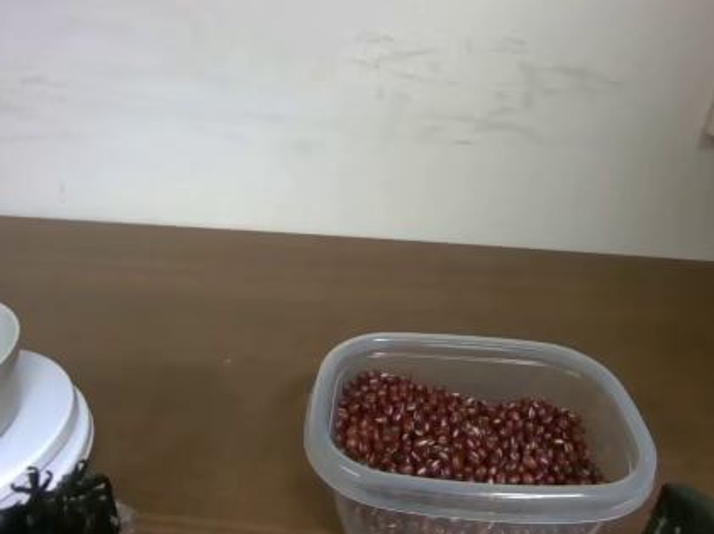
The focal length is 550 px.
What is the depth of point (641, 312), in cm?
52.1
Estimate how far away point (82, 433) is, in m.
0.306
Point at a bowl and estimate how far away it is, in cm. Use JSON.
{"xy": [436, 522], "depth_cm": 24.3}
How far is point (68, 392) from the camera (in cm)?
31.3
